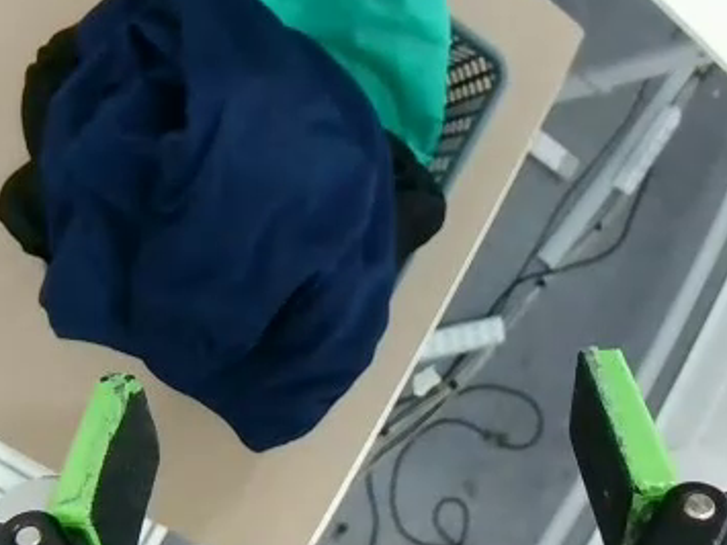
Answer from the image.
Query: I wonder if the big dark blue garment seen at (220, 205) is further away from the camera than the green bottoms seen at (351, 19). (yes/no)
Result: no
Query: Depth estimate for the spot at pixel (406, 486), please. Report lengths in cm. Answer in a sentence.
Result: From the viewpoint of this photo, the spot at pixel (406, 486) is 162.7cm away.
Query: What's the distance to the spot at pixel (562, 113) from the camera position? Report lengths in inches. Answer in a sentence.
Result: Relative to the camera, the spot at pixel (562, 113) sits at a depth of 65.8in.
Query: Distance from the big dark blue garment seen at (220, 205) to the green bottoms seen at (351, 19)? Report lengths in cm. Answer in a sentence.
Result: Taking depth into account, the green bottoms seen at (351, 19) and the big dark blue garment seen at (220, 205) are 20.7cm apart.
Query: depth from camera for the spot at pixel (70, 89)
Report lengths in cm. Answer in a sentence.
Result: The spot at pixel (70, 89) sits 39.0cm from the camera.
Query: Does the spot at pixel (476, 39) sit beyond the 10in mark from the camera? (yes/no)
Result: yes
